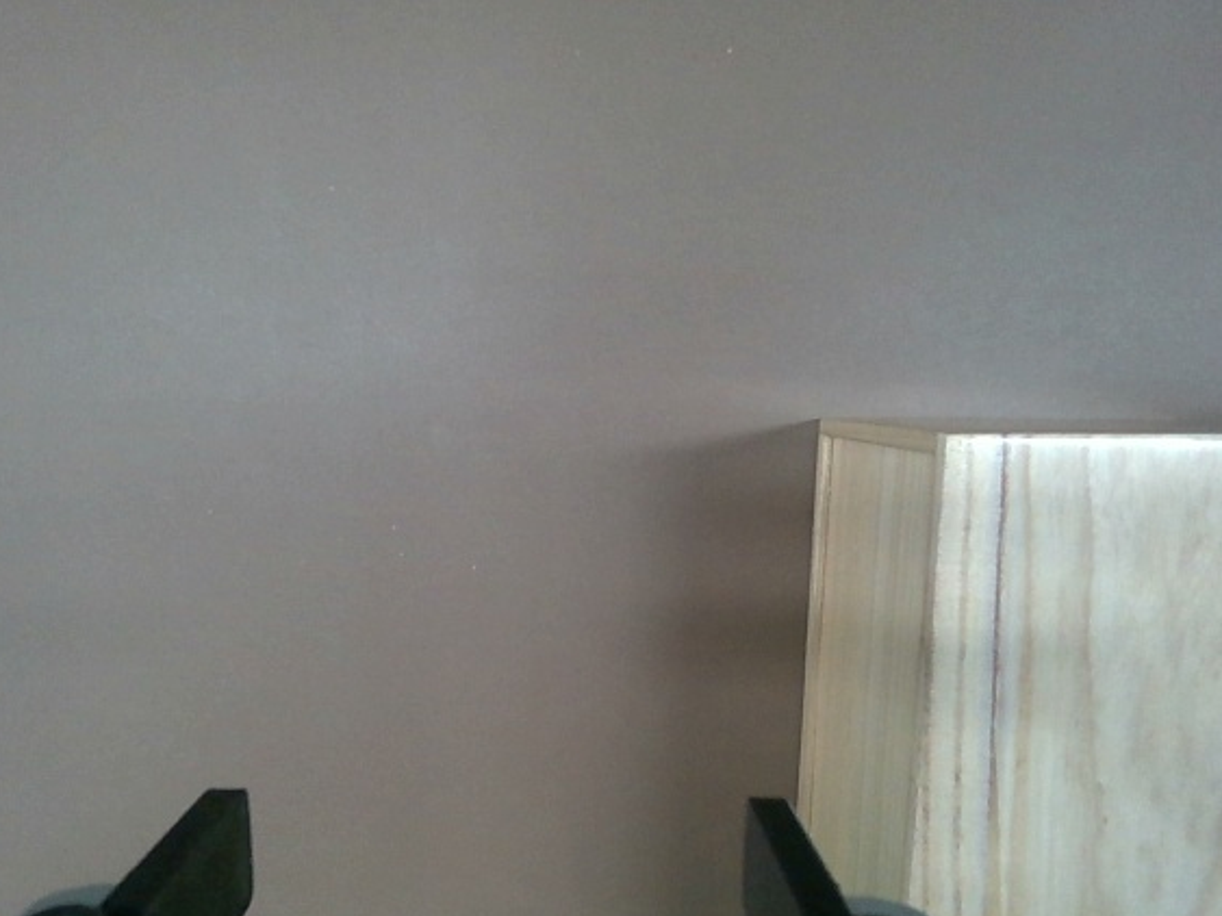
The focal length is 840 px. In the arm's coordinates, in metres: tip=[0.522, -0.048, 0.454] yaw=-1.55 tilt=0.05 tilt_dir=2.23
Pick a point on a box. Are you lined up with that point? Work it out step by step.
Box: pixel (1032, 693)
Spot straight below the gripper: (561, 540)
Gap right in the picture ≈ 0.237 m
Gap up in the picture ≈ -0.052 m
Picture right, in the arm's axes = (cos(yaw), sin(yaw)) = (cos(-1.55), sin(-1.55)) = (0.021, -1.000)
Picture up, in the arm's axes = (-sin(yaw), cos(yaw)) = (1.000, 0.021)
Move = gap right × picture right + gap up × picture up = 0.237 × (0.021, -1.000) + (-0.052) × (1.000, 0.021) = (-0.047, -0.238) m
Target = tip + move = (0.522, -0.048) + (-0.047, -0.238) = (0.475, -0.286) m
Distance to move = √((-0.047)² + (-0.238)²) = 0.243 m
Lined up (within 0.02 m)? 0.243 ≥ 0.02, so no
